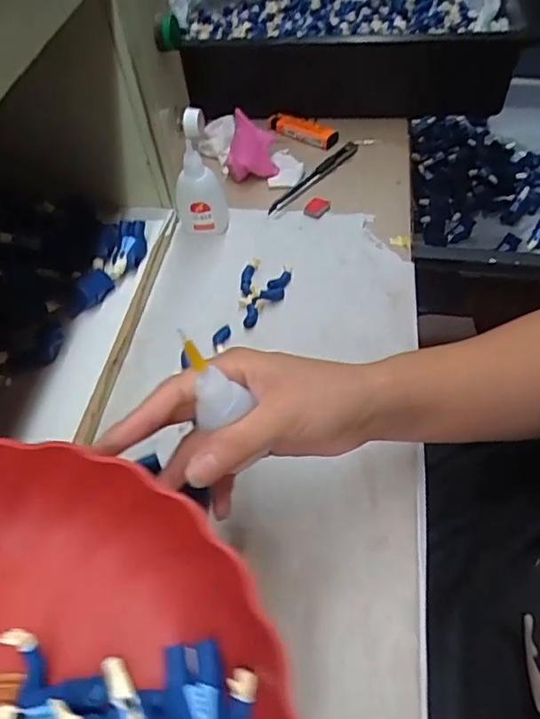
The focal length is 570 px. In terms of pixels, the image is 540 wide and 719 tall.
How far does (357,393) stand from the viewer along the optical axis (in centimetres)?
28.8

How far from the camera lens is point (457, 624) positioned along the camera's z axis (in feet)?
1.150

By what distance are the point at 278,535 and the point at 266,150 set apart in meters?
0.392

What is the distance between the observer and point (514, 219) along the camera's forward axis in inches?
33.38

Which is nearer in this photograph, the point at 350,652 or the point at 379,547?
the point at 350,652

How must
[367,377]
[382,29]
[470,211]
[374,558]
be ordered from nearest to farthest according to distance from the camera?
[367,377], [374,558], [382,29], [470,211]

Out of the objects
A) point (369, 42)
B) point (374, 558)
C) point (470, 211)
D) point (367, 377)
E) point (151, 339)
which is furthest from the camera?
point (470, 211)

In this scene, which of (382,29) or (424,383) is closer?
(424,383)

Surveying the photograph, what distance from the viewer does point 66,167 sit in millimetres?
552

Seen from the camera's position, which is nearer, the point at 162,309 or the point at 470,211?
the point at 162,309

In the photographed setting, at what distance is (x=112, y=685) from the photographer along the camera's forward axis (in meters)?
0.233

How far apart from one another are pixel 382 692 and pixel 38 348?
0.321 metres

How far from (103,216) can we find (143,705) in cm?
40.7

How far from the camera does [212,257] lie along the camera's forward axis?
499 millimetres

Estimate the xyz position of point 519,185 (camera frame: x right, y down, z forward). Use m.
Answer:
(0.380, -0.265, 0.865)

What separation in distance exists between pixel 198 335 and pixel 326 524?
18.3 cm

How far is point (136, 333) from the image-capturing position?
0.449m

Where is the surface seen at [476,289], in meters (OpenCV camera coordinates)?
(0.258, -0.087, 0.709)

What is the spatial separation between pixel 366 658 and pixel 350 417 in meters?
0.135

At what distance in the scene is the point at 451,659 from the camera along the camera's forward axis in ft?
1.130

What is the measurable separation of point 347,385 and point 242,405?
0.055 m

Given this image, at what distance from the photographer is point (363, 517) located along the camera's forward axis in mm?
355

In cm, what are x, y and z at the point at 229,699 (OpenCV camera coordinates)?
(-1.6, 13.4, 22.4)
